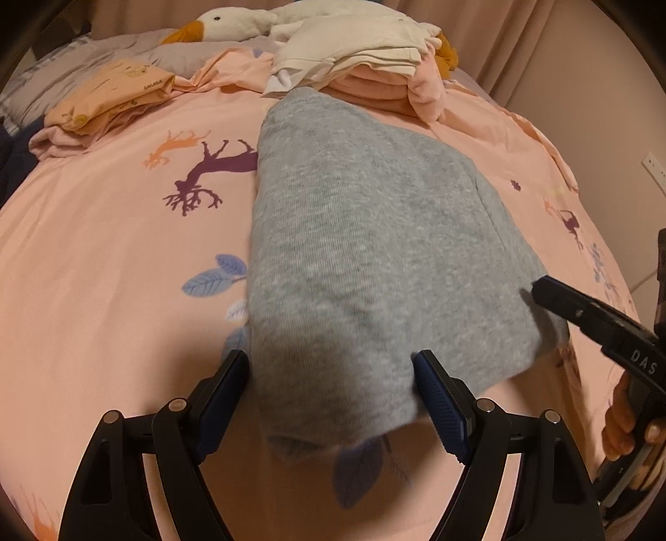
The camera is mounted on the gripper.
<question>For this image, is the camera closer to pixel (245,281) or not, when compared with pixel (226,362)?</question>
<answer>No</answer>
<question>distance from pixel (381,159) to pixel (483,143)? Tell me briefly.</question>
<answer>~44.6 centimetres</answer>
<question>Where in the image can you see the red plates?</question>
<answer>I can't find the red plates in this picture.</answer>
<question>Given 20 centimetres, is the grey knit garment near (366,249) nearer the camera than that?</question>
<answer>Yes</answer>
